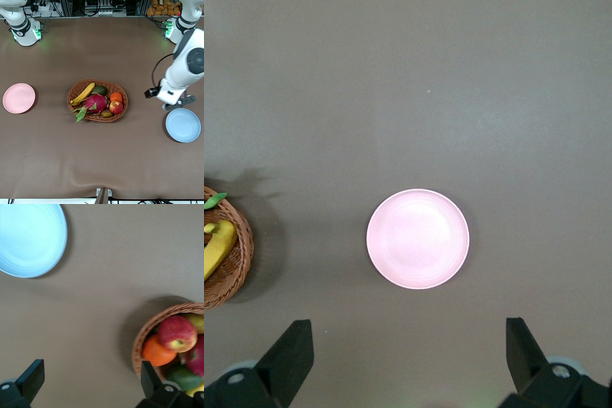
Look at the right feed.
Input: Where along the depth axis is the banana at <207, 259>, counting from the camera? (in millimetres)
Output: It's 634 mm away.
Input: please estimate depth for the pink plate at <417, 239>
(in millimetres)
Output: Estimated at 650 mm.
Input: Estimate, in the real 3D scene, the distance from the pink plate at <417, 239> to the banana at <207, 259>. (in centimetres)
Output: Best guess: 39 cm.
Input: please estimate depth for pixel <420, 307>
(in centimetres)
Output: It's 68 cm away.
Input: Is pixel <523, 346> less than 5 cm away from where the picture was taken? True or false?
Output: False
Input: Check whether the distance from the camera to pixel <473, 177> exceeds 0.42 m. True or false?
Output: True
